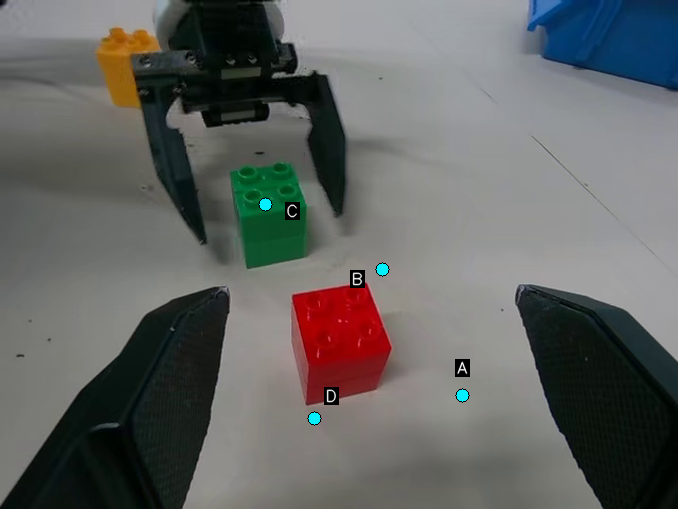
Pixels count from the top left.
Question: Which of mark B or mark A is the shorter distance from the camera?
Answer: Mark A.

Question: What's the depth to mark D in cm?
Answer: 15.7 cm.

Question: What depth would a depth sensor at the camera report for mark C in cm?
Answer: 18.2 cm.

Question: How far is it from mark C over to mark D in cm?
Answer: 9.0 cm.

